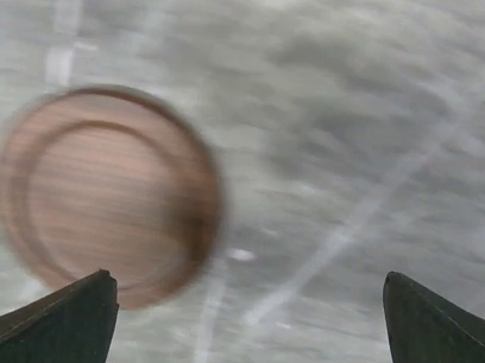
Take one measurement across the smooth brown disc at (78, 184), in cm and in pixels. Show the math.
Actual span ≈ 8.8 cm
Opposite edges: (0, 161), (218, 225)
Apparent span = √((218 - 0)² + (225 - 161)²) = 227 px
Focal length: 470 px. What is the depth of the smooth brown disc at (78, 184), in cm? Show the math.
Depth = focal length · actual span / apparent span = 470 · 8.8 / 227 = 18.2 cm
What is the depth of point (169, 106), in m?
0.172
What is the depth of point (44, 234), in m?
0.190
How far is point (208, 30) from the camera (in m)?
0.162
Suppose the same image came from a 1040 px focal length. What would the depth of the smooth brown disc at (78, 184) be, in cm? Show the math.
Depth = focal length · actual span / apparent span = 1040 · 8.8 / 227 = 40.3 cm
